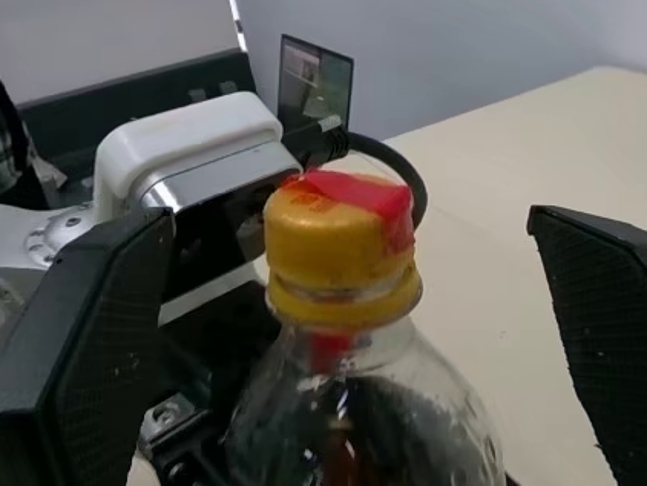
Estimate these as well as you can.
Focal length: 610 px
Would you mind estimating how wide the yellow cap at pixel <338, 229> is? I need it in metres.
0.024 metres
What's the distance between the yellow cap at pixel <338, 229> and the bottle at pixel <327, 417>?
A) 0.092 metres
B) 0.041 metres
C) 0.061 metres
B
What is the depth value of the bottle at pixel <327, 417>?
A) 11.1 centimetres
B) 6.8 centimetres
A
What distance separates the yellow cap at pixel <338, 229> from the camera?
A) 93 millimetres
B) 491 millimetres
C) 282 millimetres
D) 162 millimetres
A
